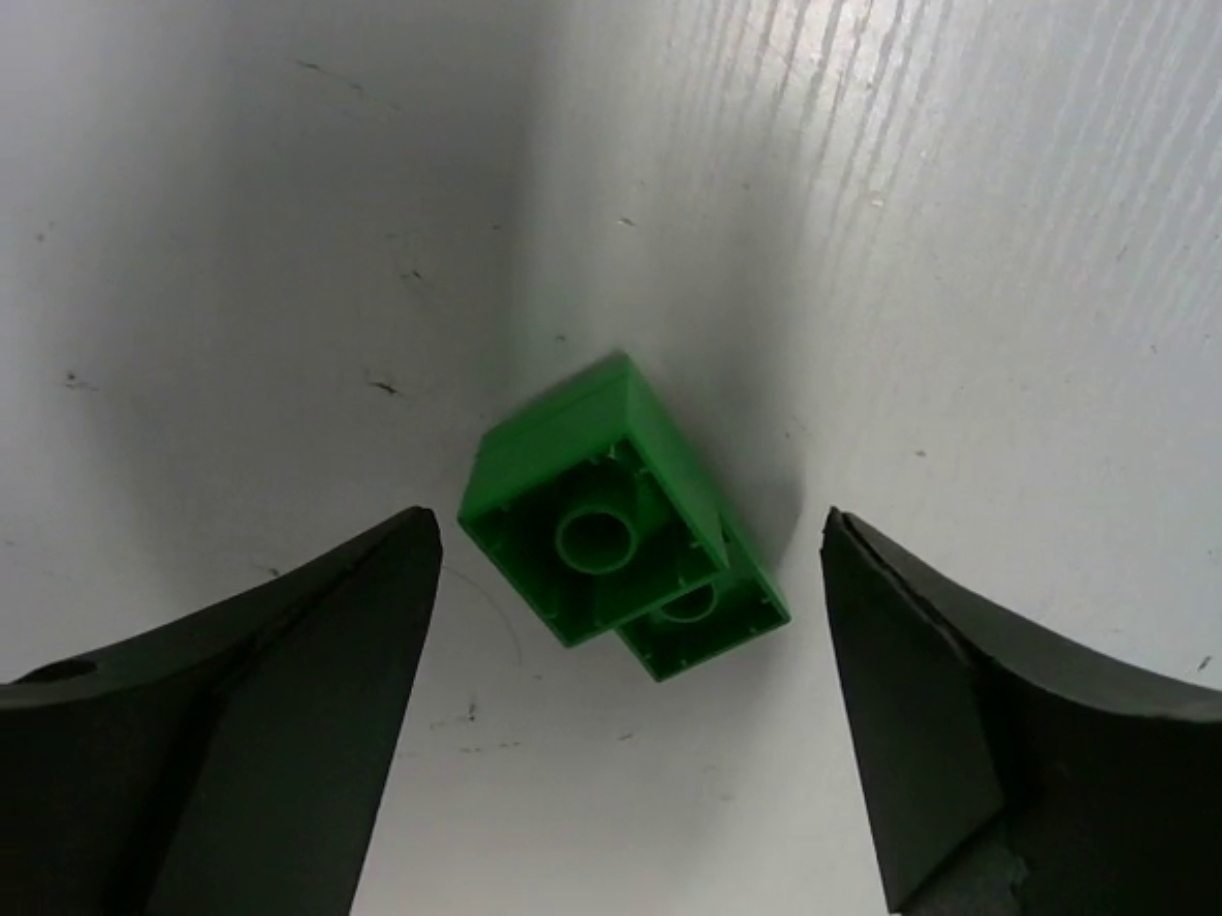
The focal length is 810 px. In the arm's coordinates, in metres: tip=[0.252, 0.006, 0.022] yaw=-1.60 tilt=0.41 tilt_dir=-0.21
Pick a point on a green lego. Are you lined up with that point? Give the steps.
Green lego: pixel (590, 503)
Where the gripper would land: (628, 522)
Gap right in the image ≈ -0.006 m
Gap up in the image ≈ 0.017 m
Image right, in the arm's axes = (cos(yaw), sin(yaw)) = (cos(-1.60), sin(-1.60)) = (-0.029, -1.000)
Image up, in the arm's axes = (-sin(yaw), cos(yaw)) = (1.000, -0.029)
Move = gap right × image right + gap up × image up = -0.006 × (-0.029, -1.000) + 0.017 × (1.000, -0.029) = (0.017, 0.006) m
New position = tip + move = (0.252, 0.006) + (0.017, 0.006) = (0.269, 0.012) m
Distance to move = √(0.017² + 0.006²) = 0.018 m
Lined up (within 0.02 m)? 0.018 < 0.02, so yes
